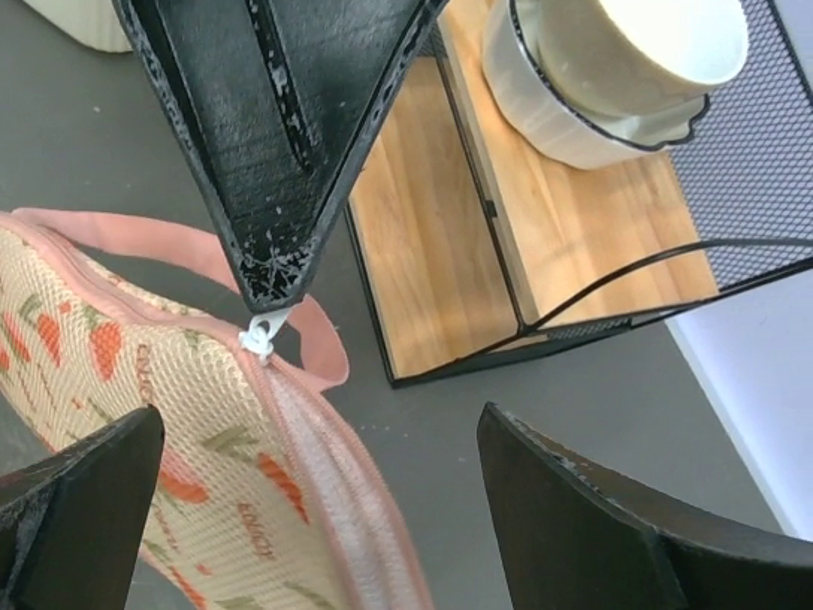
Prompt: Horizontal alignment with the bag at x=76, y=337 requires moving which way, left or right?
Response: Left.

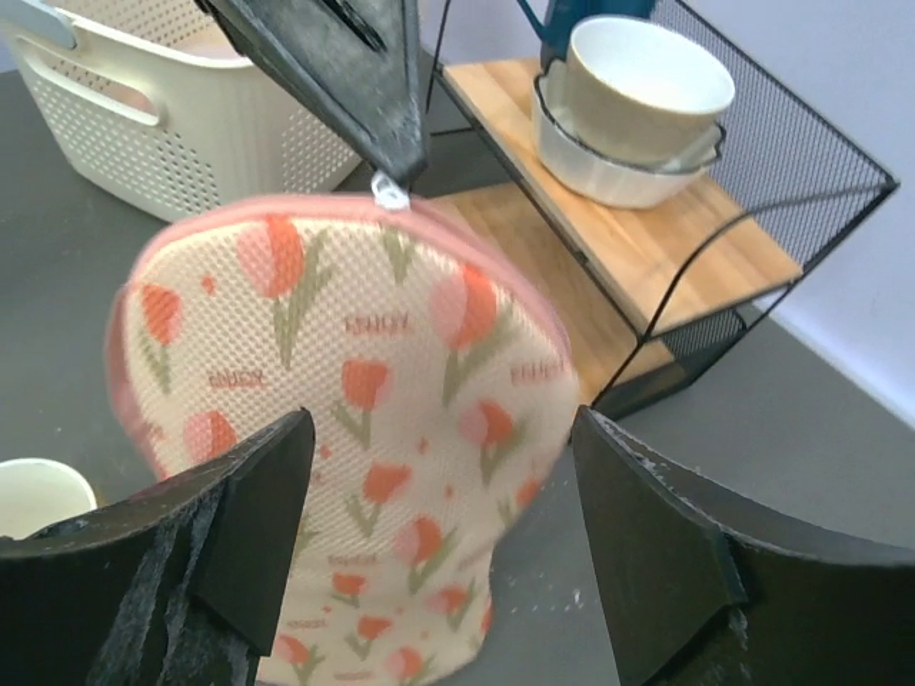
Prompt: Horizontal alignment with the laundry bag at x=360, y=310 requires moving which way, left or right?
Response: Left.

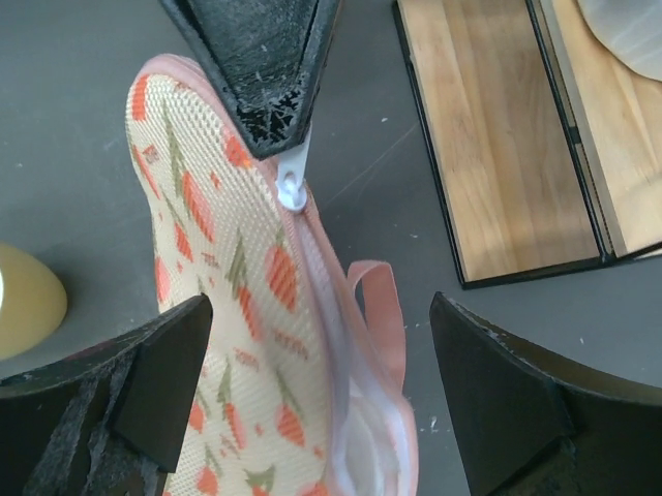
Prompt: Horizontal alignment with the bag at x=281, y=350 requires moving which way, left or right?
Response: Left.

